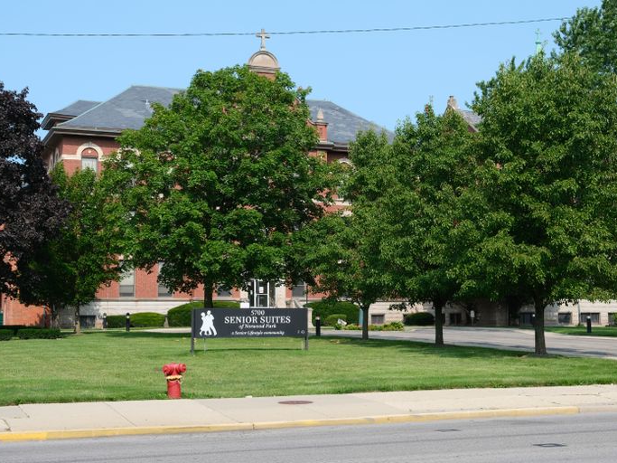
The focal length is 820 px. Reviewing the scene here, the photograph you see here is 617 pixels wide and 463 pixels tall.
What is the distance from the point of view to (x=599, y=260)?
23679mm

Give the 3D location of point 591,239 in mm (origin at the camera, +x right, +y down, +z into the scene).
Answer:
(8156, 221, 23575)

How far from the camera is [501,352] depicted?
29.0 metres

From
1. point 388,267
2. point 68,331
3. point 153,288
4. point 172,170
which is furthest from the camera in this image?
point 153,288

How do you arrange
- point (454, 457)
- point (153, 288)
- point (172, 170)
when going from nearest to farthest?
point (454, 457) → point (172, 170) → point (153, 288)

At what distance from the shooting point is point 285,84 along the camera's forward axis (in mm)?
42841

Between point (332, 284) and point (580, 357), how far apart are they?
13765mm

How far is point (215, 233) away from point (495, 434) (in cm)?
2734

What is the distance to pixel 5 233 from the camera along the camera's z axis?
39078 mm

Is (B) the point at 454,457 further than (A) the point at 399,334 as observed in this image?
No

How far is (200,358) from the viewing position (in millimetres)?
25440

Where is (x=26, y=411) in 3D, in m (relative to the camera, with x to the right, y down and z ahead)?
(-4.84, 3.08, 14.22)

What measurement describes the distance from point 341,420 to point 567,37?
148 ft

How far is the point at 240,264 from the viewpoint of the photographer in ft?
125

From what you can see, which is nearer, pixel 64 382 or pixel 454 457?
pixel 454 457

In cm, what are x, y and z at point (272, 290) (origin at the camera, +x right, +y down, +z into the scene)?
(-267, 438, 6087)

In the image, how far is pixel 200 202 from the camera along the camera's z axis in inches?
1527

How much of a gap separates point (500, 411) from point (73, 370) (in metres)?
12.1

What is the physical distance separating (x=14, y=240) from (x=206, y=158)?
9.90m

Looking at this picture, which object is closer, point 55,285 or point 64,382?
point 64,382

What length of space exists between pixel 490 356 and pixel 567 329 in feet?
92.8

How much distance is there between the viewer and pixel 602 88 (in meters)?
26.3

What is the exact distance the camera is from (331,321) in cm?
5636
